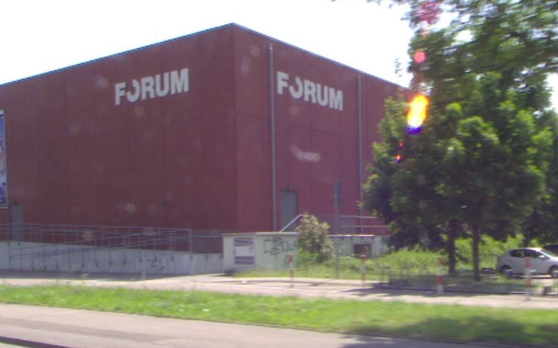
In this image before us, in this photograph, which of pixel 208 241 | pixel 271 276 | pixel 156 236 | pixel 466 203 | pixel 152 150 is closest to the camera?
pixel 466 203

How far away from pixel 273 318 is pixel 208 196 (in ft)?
76.5

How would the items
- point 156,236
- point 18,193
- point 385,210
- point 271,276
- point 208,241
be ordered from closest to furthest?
point 271,276 → point 385,210 → point 156,236 → point 208,241 → point 18,193

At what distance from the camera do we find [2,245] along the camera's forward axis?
45.1 meters

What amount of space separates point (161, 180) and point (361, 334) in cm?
2860

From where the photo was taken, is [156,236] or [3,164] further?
[3,164]

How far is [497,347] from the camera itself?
8700 mm

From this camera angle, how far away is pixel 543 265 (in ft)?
97.1

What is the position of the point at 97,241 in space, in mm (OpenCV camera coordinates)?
(-10813, 3994, 41399)

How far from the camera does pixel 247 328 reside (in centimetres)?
1181

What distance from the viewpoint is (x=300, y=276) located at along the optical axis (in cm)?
2526

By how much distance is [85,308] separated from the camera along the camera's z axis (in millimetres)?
16822

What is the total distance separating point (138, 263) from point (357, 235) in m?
14.6

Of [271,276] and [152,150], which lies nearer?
[271,276]

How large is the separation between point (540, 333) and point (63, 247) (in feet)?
118

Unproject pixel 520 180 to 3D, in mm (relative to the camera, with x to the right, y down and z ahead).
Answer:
(7688, 148, 20320)

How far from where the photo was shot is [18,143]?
47.5 m

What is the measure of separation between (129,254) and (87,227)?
6.59 m

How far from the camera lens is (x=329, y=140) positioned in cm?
4036

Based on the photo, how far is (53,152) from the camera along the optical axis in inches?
1768

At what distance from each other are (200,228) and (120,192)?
6959mm

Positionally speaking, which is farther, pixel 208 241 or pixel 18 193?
pixel 18 193

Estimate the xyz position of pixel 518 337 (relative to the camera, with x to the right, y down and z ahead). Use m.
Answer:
(3.40, 2.21, 8.85)
